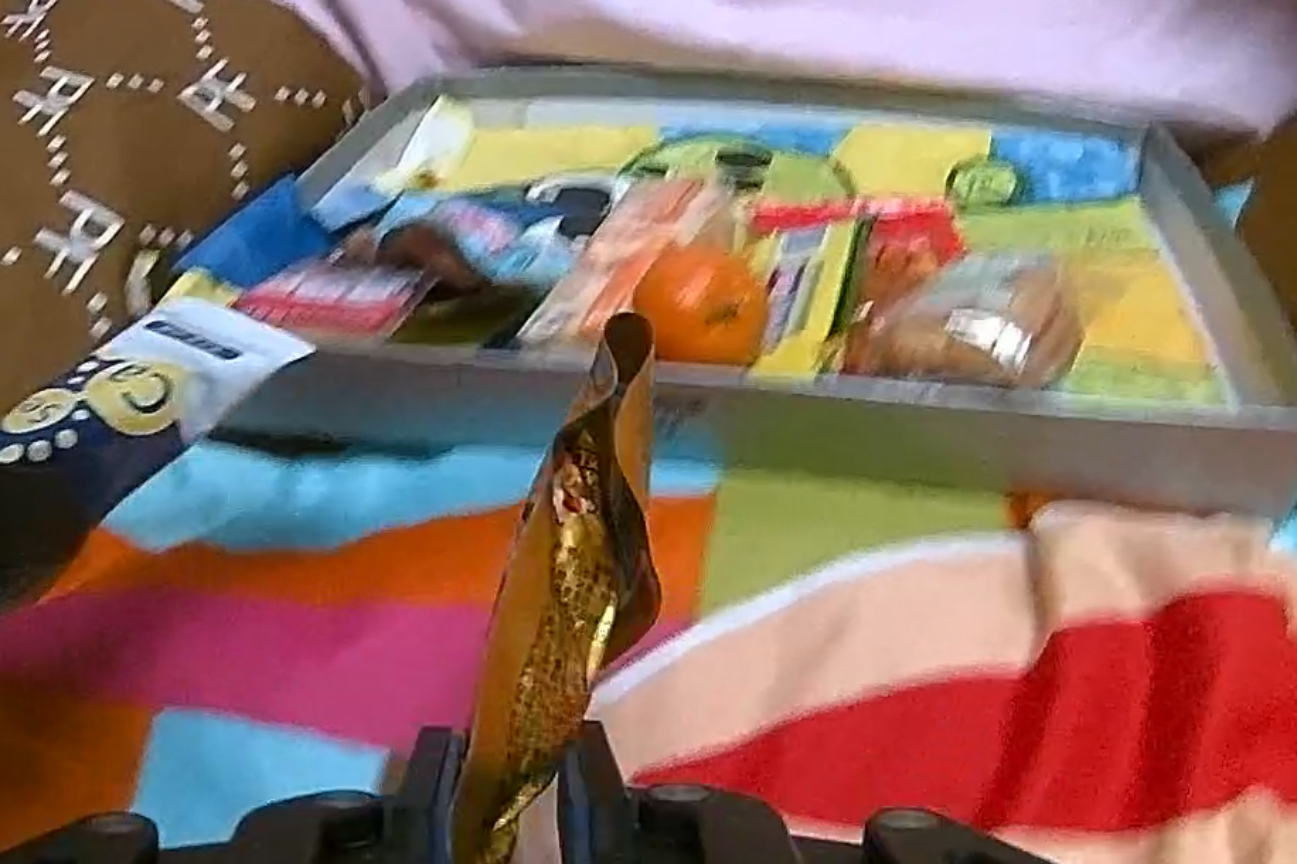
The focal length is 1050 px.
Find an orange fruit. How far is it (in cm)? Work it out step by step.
Position in the image: (697, 296)
Opposite edges: (633, 299), (765, 310)
Size in pixels = sqrt((765 - 633)^2 + (310 - 299)^2) = 132 px
Real size ≈ 3.4 cm
Distance = focal length * real size / size in pixels = 1050 * 3.4 / 132 = 27.0 cm
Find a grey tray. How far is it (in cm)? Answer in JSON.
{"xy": [1177, 456], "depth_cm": 22.9}
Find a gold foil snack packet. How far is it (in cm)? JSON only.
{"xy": [579, 591], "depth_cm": 12.4}
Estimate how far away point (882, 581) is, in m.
0.24
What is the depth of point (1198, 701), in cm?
19.3
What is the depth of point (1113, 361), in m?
0.29
